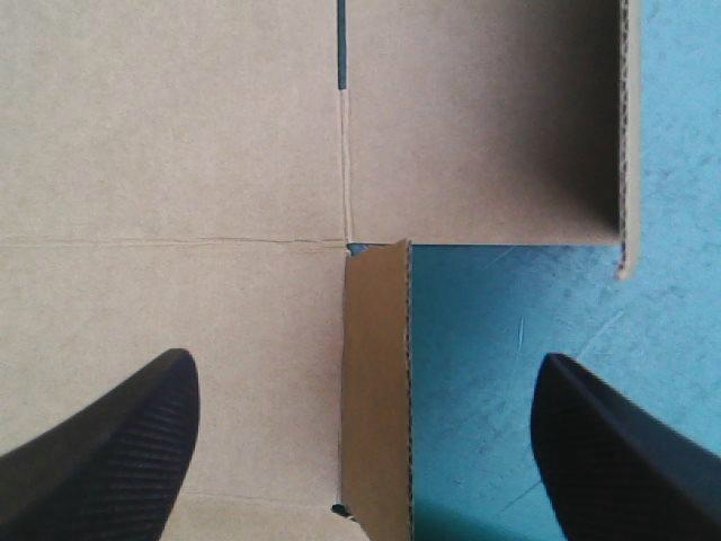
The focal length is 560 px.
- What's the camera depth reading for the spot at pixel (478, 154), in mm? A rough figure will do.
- The spot at pixel (478, 154) lies at roughly 212 millimetres from the camera.
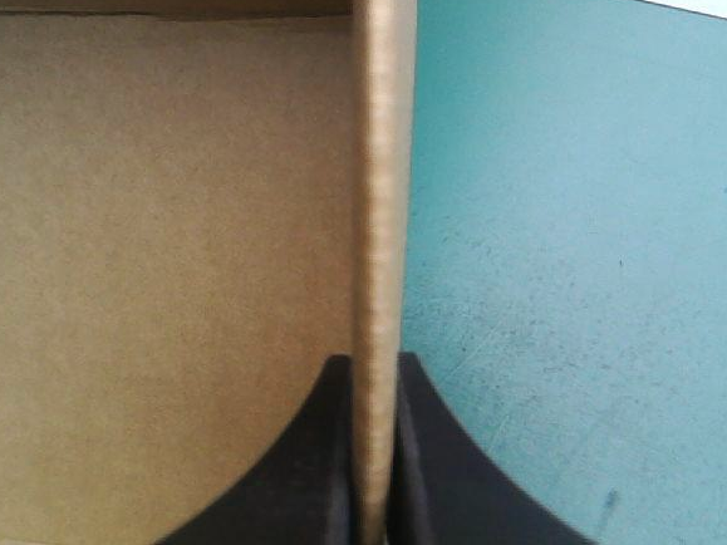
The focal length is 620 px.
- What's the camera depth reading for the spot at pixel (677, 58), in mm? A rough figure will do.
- The spot at pixel (677, 58) lies at roughly 454 millimetres from the camera.
